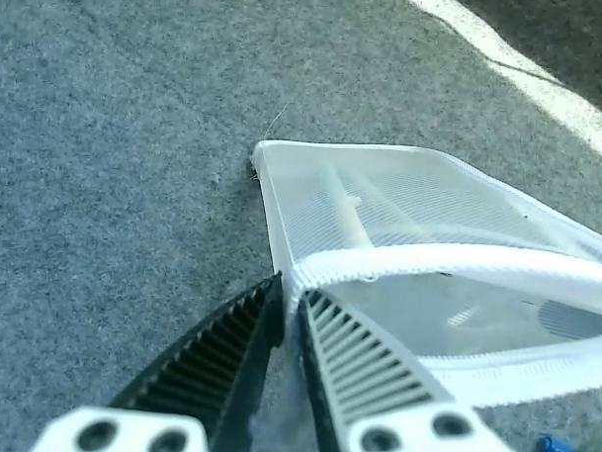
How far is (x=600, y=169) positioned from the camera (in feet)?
1.12

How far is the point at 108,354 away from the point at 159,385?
20.9cm

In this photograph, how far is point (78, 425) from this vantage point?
0.244 feet

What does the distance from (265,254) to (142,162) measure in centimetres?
10.5

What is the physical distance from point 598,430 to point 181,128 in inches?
13.50

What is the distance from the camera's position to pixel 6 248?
0.926 ft

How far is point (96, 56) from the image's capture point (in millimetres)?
321

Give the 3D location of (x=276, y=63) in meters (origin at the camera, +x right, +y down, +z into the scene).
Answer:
(-0.019, -0.122, 0.336)

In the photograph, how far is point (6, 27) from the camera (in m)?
0.32

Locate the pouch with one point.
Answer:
(426, 224)

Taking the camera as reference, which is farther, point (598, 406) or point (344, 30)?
point (344, 30)

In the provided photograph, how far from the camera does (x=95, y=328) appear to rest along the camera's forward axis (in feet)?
0.90

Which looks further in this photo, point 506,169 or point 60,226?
point 506,169

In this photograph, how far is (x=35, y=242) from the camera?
28.5 centimetres

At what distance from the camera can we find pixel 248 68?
13.08 inches

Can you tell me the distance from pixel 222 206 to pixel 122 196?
6.7cm

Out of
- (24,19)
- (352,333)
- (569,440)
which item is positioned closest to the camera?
(352,333)

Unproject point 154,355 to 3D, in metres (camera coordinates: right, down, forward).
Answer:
(-0.090, 0.080, 0.275)
